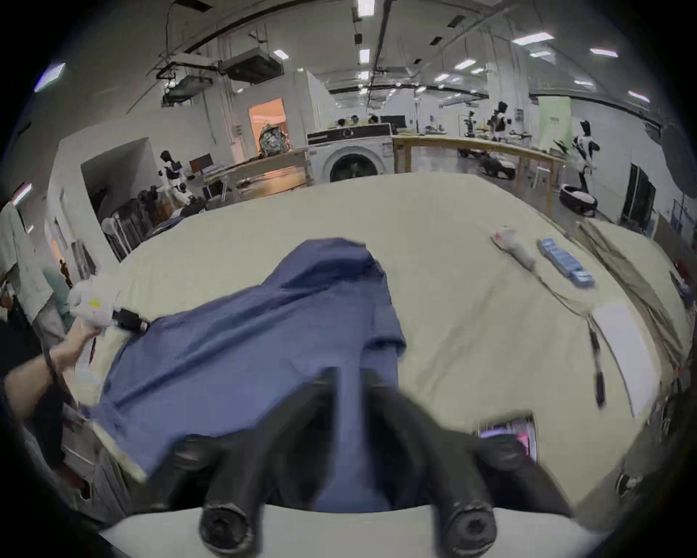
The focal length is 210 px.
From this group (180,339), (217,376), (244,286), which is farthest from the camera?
(244,286)

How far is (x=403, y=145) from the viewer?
4.182ft

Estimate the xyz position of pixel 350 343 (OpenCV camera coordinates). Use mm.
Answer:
(2, 79, 248)

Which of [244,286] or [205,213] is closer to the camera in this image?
[244,286]

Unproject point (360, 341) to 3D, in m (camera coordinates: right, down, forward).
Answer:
(0.015, 0.077, 0.248)

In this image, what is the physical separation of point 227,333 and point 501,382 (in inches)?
15.08

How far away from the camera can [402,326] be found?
0.27 metres

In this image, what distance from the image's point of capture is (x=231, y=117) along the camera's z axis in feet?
14.01

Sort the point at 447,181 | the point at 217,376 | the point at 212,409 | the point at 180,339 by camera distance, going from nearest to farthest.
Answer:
the point at 212,409
the point at 217,376
the point at 180,339
the point at 447,181

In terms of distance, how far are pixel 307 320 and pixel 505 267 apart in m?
0.37

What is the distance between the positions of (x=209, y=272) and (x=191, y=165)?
568.5 cm

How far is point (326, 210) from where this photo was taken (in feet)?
2.14

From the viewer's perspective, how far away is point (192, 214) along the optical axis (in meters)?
3.02

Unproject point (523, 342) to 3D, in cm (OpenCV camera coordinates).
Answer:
(24.0, 8.7, 20.7)

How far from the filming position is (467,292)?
11.73 inches

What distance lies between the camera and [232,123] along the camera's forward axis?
14.296 ft

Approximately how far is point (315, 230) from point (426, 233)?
288 millimetres

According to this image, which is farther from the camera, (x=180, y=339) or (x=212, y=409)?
(x=180, y=339)

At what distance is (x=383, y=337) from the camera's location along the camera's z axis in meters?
0.25

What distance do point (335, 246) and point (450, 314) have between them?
0.22m

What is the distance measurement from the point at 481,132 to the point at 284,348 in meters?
7.11

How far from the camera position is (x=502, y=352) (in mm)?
208

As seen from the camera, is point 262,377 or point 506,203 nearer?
point 262,377
